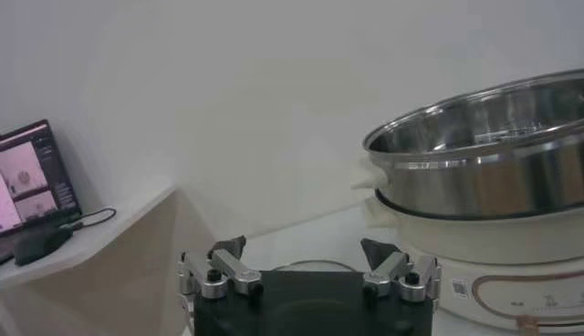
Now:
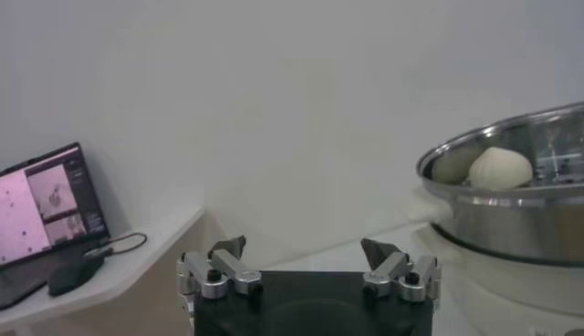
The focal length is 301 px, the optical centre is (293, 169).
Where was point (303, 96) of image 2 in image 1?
[270, 76]
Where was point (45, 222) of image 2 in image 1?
[15, 199]
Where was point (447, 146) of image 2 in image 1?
[395, 123]
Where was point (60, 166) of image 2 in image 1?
[29, 143]
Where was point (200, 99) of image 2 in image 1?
[169, 77]
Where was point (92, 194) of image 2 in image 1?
[62, 171]
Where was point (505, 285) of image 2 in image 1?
[429, 242]
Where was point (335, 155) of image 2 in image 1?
[301, 134]
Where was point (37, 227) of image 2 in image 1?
[7, 205]
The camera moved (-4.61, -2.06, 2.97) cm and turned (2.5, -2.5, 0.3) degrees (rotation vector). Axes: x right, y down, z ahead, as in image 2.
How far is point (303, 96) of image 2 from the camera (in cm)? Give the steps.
In image 1: (270, 76)
Lens distortion: small
Without the rotation = (270, 76) rotated by (-2.5, 2.5, -0.3) degrees = (283, 90)
Parallax in x = 283 - 303 = -20 px
Pixels from centre = 283 - 293 = -10 px
Depth = (focal length · move right - pixels from centre · move ahead) / parallax = (301 · (-4.61) - (-10) · 2.97) / (-20) = (-1387.61 - (-29.7)) / (-20) = -1357.91 / (-20) = 67.9 cm
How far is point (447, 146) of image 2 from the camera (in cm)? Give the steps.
In image 1: (395, 123)
Lens distortion: small
Without the rotation = (395, 123) rotated by (-2.5, 2.5, -0.3) degrees = (409, 135)
Parallax in x = 409 - 447 = -38 px
Pixels from centre = 409 - 293 = 116 px
Depth = (focal length · move right - pixels from centre · move ahead) / parallax = (301 · (-4.61) - 116 · 2.97) / (-38) = (-1387.61 - 344.52) / (-38) = -1732.13 / (-38) = 45.6 cm
